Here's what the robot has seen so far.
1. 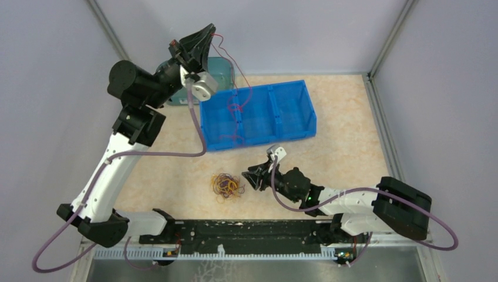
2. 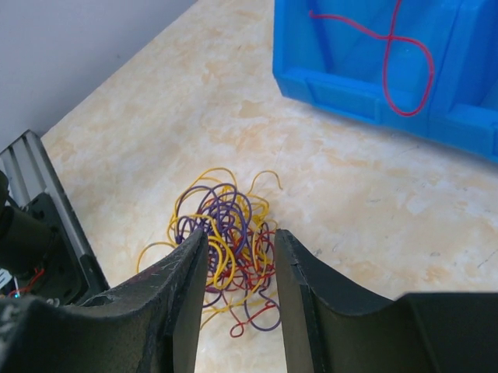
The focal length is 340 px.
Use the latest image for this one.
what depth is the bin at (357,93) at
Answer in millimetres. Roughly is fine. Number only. 274
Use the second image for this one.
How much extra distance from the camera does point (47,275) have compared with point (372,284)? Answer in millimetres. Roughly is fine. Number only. 128
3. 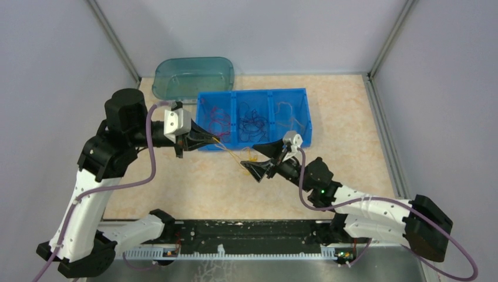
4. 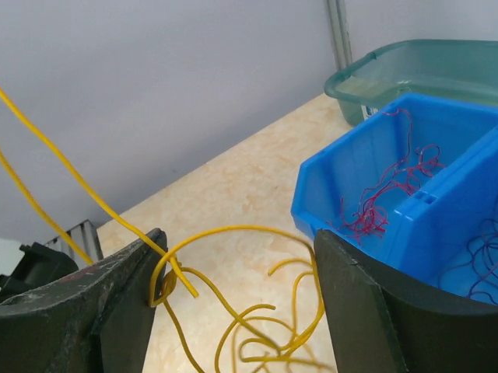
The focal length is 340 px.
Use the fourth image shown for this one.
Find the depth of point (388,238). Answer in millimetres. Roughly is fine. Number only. 322
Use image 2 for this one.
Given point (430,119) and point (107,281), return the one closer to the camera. point (430,119)
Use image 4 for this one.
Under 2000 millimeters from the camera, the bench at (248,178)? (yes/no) Yes.
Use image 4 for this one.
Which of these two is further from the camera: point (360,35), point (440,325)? point (360,35)
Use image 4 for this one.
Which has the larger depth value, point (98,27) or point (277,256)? point (98,27)
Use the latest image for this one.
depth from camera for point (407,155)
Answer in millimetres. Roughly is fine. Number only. 502
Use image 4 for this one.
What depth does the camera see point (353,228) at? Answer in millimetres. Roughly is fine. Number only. 459
